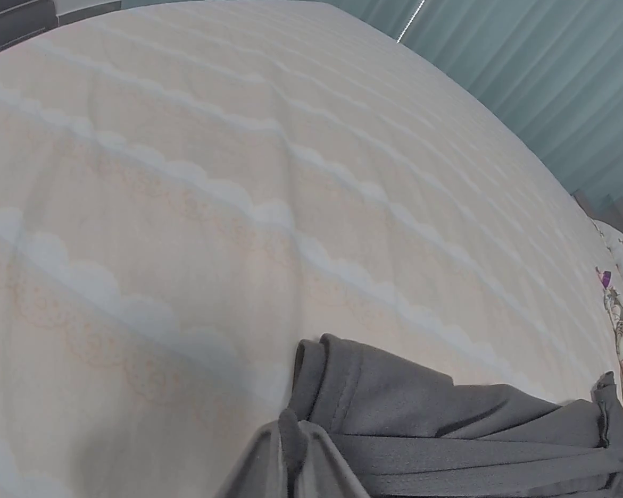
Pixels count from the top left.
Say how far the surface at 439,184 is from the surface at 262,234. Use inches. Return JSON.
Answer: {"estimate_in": 8.4}
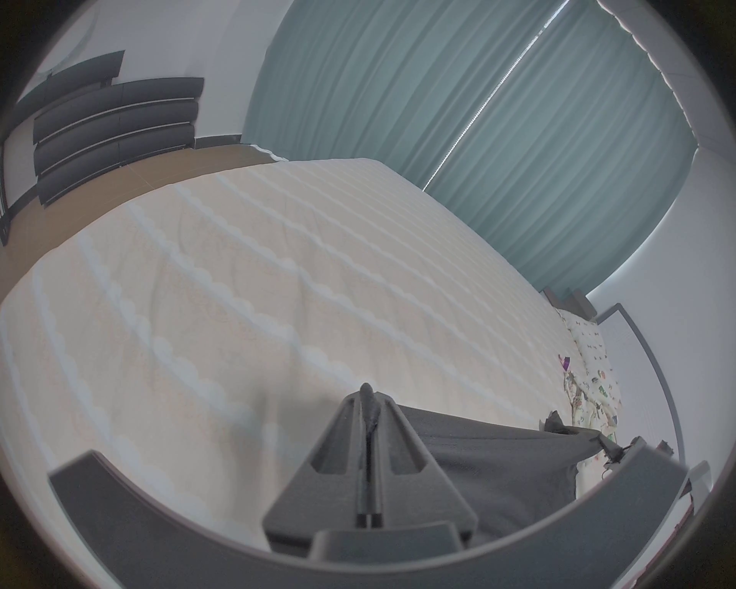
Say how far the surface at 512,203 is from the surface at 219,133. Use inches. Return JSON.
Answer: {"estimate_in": 103.9}
